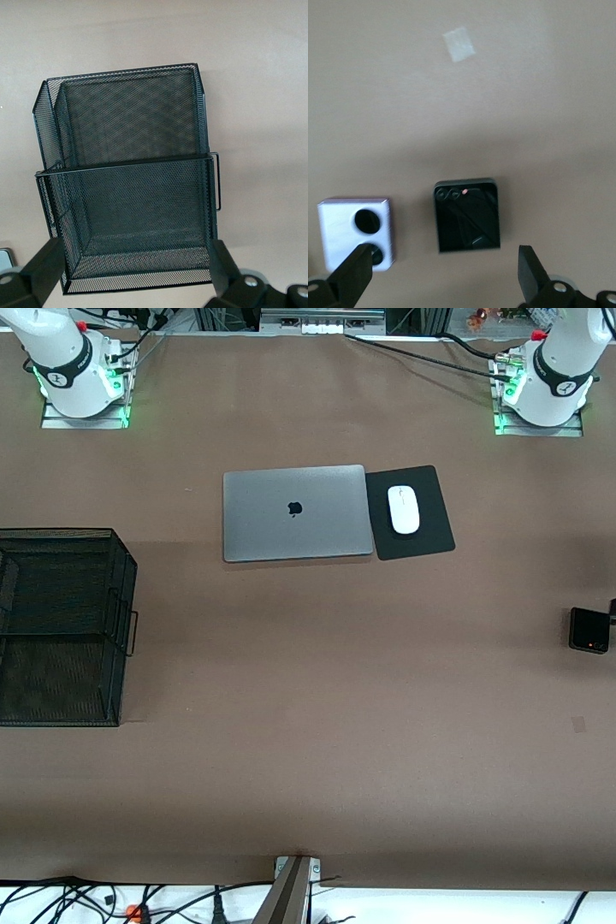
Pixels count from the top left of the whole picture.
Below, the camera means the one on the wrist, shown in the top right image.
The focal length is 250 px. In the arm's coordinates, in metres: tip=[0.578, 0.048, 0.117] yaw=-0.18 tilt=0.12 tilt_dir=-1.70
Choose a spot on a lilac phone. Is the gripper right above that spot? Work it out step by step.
Lilac phone: pixel (356, 231)
Where the gripper would land: (451, 194)
Gap right in the image ≈ -0.108 m
Gap up in the image ≈ -0.044 m
Image right, in the arm's axes = (cos(yaw), sin(yaw)) = (cos(-0.18), sin(-0.18)) = (0.984, -0.179)
Image up, in the arm's axes = (-sin(yaw), cos(yaw)) = (0.179, 0.984)
Move = gap right × image right + gap up × image up = -0.108 × (0.984, -0.179) + (-0.044) × (0.179, 0.984) = (-0.114, -0.024) m
Target = tip + move = (0.578, 0.048) + (-0.114, -0.024) = (0.464, 0.024) m
Length of the move = √((-0.114)² + (-0.024)²) = 0.116 m
Lined up (within 0.02 m)? 0.116 ≥ 0.02, so no
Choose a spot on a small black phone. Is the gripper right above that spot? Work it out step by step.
Small black phone: pixel (467, 215)
Where the gripper would land: (451, 194)
Gap right in the image ≈ 0.017 m
Gap up in the image ≈ -0.023 m
Image right, in the arm's axes = (cos(yaw), sin(yaw)) = (cos(-0.18), sin(-0.18)) = (0.984, -0.179)
Image up, in the arm's axes = (-sin(yaw), cos(yaw)) = (0.179, 0.984)
Move = gap right × image right + gap up × image up = 0.017 × (0.984, -0.179) + (-0.023) × (0.179, 0.984) = (0.013, -0.026) m
Target = tip + move = (0.578, 0.048) + (0.013, -0.026) = (0.591, 0.022) m
Length of the move = √(0.013² + (-0.026)²) = 0.029 m
Lined up (within 0.02 m)? 0.029 ≥ 0.02, so no
